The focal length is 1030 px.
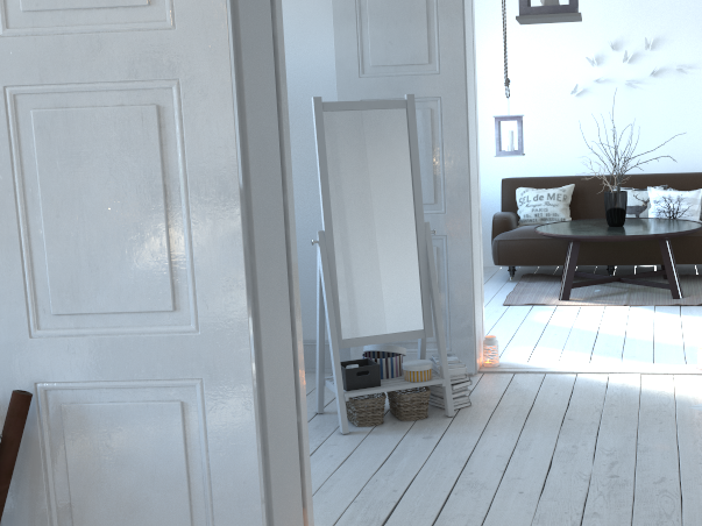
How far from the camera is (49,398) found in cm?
262

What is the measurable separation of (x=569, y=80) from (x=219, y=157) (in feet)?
23.3

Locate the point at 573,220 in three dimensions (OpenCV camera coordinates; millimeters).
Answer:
(1843, -354, 8450)

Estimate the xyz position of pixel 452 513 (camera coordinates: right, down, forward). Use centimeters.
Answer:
(36, 88, 360)

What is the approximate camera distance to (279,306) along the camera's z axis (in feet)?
8.94

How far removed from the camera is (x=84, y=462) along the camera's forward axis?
2.62 metres

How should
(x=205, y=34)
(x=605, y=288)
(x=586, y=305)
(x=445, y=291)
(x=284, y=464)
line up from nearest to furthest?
(x=205, y=34), (x=284, y=464), (x=445, y=291), (x=586, y=305), (x=605, y=288)

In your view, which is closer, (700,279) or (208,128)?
(208,128)

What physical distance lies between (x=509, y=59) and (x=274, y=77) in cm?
682

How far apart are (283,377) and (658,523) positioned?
1.48m

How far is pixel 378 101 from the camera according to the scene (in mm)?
4757

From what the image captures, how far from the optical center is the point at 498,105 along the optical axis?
30.4 ft

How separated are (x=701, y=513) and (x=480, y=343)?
2.33 meters

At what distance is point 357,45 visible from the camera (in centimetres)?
534

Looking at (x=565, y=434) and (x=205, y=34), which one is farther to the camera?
(x=565, y=434)

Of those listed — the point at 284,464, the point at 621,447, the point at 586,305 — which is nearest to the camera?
the point at 284,464

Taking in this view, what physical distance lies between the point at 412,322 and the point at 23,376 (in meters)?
2.47

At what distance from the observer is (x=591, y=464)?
13.1ft

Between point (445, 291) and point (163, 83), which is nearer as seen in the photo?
point (163, 83)

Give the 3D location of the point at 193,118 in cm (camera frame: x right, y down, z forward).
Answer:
(-37, -34, 247)

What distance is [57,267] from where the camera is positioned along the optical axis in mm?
2561

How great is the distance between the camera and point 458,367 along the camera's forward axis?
4863 millimetres

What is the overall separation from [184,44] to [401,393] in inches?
112
